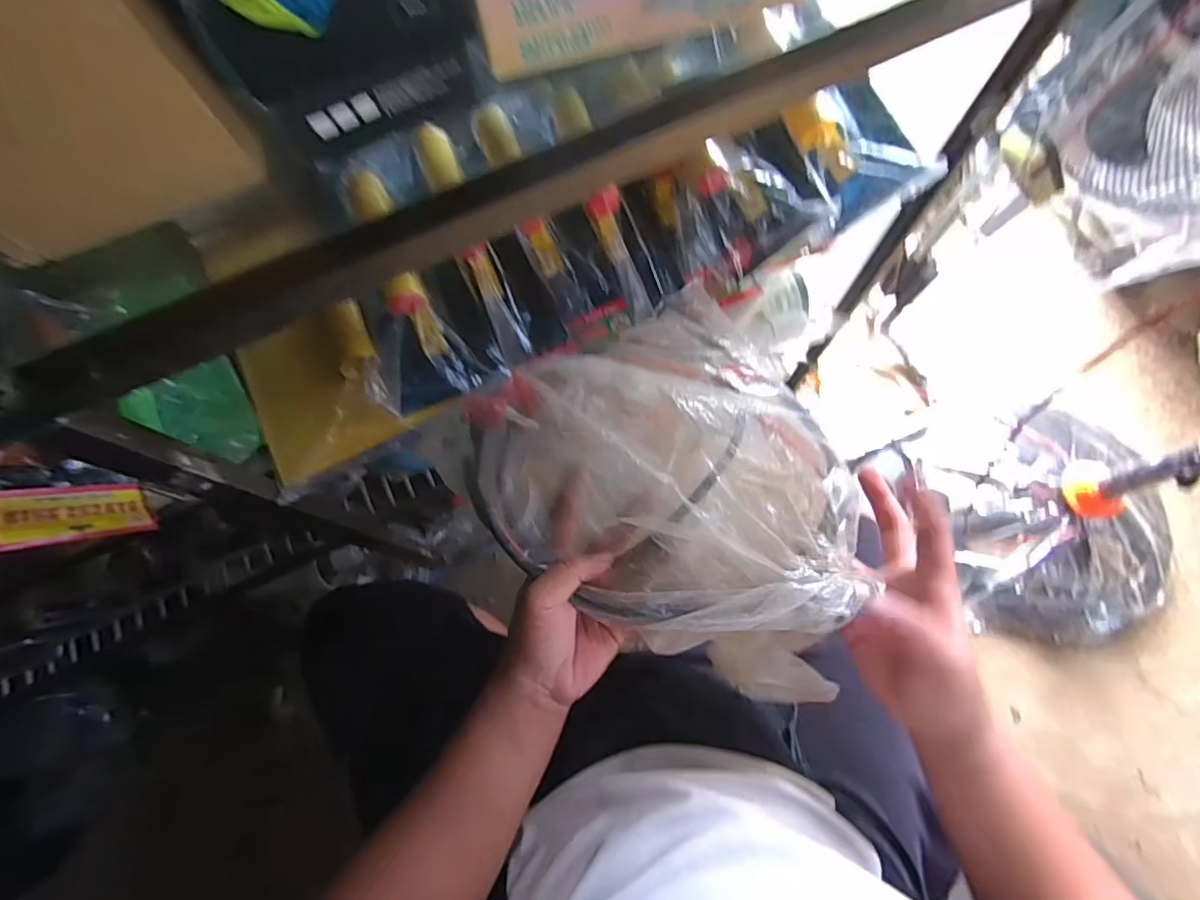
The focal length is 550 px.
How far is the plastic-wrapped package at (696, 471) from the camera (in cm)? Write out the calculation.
Endpoints: (559, 352), (815, 703)
Actual span ≈ 34.4 cm
Apparent span = √((815 − 559)² + (703 − 352)²) = 434 px
Depth = focal length × actual span ÷ apparent span = 550 × 34.4 ÷ 434 = 43.6 cm
